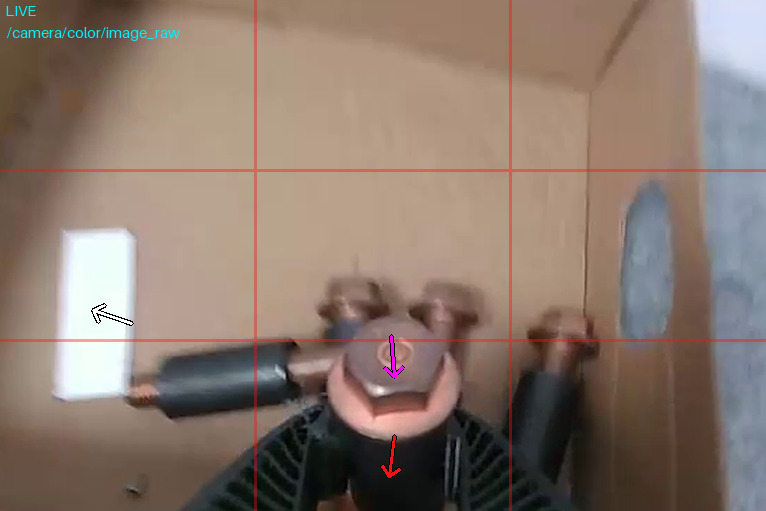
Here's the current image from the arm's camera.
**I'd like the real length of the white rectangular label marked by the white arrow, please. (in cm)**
~5.8 cm

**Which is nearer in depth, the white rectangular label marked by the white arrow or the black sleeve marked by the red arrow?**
the black sleeve

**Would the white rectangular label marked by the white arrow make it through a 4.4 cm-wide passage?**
yes

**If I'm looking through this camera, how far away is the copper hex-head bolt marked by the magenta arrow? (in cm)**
~11.1 cm

